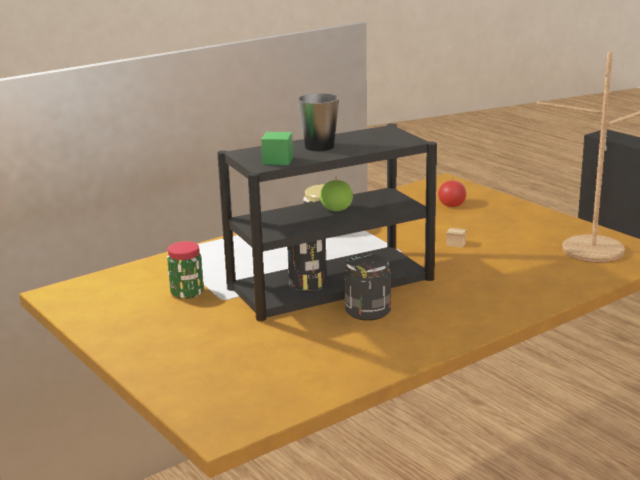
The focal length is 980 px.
the jar at x=185, y=270 depth (from camera) = 6.1 ft.
point x=342, y=243 range from camera = 7.0 ft.
depth at the cube at x=277, y=148 = 5.7 ft.
camera-to-block at x=456, y=237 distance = 6.9 ft.
real distance the block at x=456, y=237 to point x=205, y=237 = 2.5 ft.
the can at x=307, y=266 depth value = 6.0 ft.
